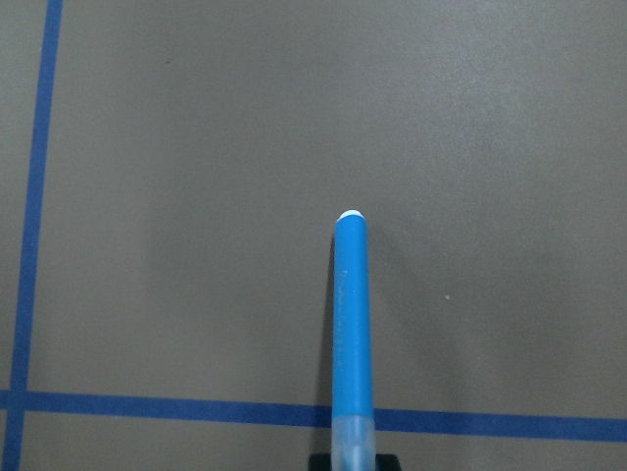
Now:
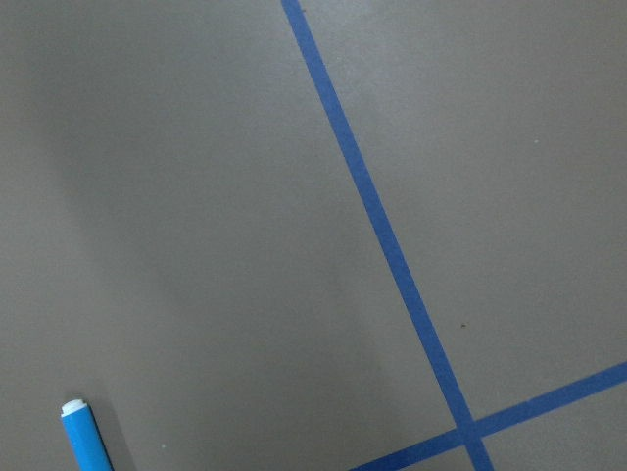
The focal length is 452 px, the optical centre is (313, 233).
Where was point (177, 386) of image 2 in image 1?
[488, 236]
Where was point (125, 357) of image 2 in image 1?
[433, 180]
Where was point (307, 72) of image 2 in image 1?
out of view
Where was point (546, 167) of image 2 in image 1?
out of view
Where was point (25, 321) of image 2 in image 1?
[325, 96]
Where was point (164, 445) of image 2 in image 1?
[444, 299]
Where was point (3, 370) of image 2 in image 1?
[277, 140]
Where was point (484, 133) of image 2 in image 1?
out of view
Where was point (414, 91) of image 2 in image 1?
out of view
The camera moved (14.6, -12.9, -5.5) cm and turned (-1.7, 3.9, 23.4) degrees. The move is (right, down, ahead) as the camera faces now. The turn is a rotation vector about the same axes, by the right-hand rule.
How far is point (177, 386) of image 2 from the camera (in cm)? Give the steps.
Same point in image 1: (488, 236)
Lens distortion: small
With the camera's turn undone = (488, 236) rotated by (1.7, -3.9, -23.4) degrees = (439, 161)
Parallax in x = 439 - 177 = 262 px
Pixels from centre = 439 - 313 = 126 px
Depth = (focal length * move right - pixels from centre * move ahead) / parallax = (452 * 14.6 - 126 * (-5.5)) / 262 = (6599.2 - (-693)) / 262 = 7292.2 / 262 = 27.8 cm
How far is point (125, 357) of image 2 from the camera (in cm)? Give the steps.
Same point in image 1: (433, 180)
Lens distortion: small
With the camera's turn undone = (433, 180) rotated by (1.7, -3.9, -23.4) degrees = (369, 131)
Parallax in x = 369 - 125 = 244 px
Pixels from centre = 369 - 313 = 56 px
Depth = (focal length * move right - pixels from centre * move ahead) / parallax = (452 * 14.6 - 56 * (-5.5)) / 244 = (6599.2 - (-308)) / 244 = 6907.2 / 244 = 28.3 cm
